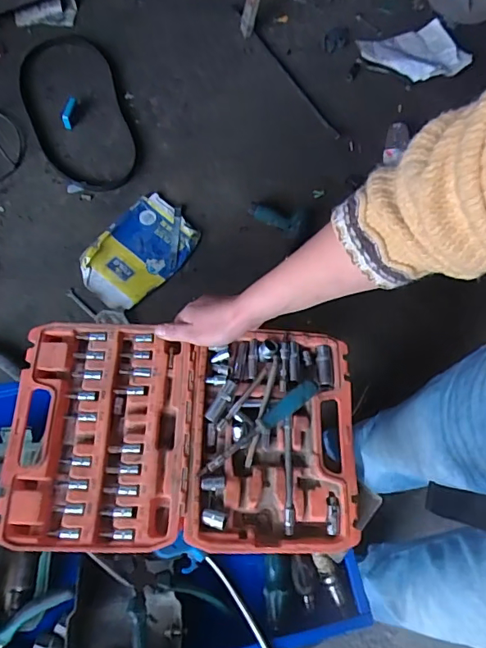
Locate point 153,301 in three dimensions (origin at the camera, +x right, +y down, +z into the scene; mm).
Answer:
(-245, -62, 1337)

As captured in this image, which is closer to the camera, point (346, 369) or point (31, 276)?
point (346, 369)

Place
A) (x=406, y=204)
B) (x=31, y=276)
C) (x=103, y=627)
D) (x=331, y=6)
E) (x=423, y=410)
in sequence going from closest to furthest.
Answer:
(x=406, y=204)
(x=103, y=627)
(x=423, y=410)
(x=31, y=276)
(x=331, y=6)

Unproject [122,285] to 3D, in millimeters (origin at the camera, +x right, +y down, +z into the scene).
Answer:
(-327, -104, 1327)

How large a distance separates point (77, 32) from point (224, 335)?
139.4 centimetres

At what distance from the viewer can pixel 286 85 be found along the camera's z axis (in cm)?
158.4

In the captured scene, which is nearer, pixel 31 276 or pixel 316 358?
pixel 316 358

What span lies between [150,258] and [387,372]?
27.78 inches

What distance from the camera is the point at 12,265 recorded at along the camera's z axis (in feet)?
4.367

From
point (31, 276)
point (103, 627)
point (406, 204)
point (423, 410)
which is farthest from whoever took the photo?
point (31, 276)

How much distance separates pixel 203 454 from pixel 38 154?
3.897 feet

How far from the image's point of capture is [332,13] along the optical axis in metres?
1.622

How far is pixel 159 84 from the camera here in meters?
1.477

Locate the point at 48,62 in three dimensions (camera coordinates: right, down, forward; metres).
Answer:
(-0.580, -0.780, 1.446)

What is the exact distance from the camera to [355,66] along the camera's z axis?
162.6 centimetres

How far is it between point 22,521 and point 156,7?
158.8 centimetres

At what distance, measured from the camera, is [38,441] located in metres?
0.608

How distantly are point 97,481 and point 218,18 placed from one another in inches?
61.93

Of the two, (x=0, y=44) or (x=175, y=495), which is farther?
(x=0, y=44)

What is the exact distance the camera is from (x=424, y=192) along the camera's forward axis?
32.4cm

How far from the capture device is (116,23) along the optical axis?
1.486 m

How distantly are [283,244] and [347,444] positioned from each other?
3.002 feet

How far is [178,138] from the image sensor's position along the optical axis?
147.2 centimetres
